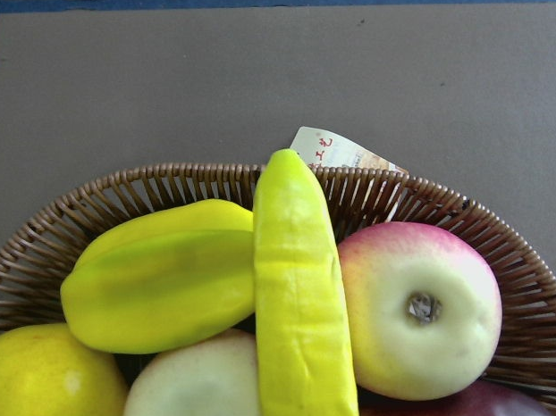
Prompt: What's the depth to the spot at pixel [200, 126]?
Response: ~10.3 inches

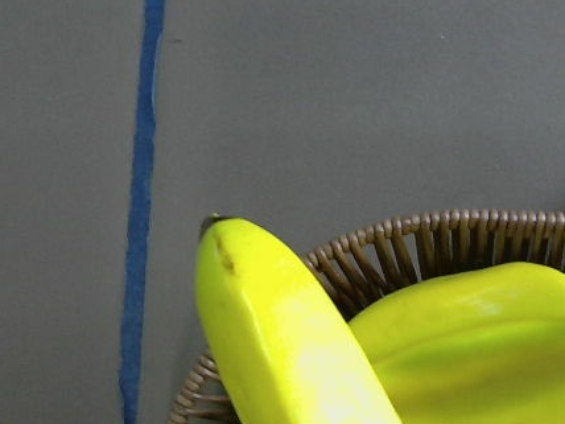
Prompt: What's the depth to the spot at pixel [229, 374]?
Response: ~6.7 inches

